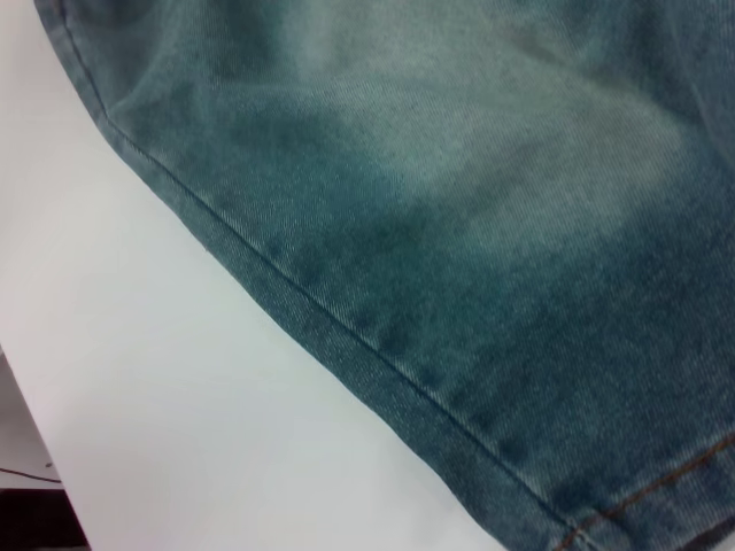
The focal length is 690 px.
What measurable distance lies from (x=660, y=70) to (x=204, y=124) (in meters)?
0.187

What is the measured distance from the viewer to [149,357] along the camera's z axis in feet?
0.973

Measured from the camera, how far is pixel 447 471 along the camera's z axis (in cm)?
21.6

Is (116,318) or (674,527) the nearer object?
(674,527)

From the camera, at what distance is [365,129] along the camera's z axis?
0.266 meters

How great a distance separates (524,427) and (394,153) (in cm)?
10.9

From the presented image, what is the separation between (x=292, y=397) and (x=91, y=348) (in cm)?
11.4

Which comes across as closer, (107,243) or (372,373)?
(372,373)

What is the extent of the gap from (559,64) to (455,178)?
0.168 ft

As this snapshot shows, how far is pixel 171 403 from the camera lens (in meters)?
0.283

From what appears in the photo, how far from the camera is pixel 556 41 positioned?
23.7cm

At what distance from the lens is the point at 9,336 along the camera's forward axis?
1.134ft

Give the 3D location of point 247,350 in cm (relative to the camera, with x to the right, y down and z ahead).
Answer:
(-5.0, 2.9, 27.2)

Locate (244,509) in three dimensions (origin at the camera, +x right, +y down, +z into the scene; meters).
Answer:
(-0.047, 0.084, 0.253)

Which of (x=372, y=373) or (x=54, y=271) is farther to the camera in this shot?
(x=54, y=271)

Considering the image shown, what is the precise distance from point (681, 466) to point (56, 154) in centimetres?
32.9

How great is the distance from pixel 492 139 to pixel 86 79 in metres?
0.237

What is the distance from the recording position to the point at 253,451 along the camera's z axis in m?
0.258

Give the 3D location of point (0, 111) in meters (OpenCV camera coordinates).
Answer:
(-0.217, -0.096, 0.407)

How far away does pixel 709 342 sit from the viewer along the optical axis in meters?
0.191

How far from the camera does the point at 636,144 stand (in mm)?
216
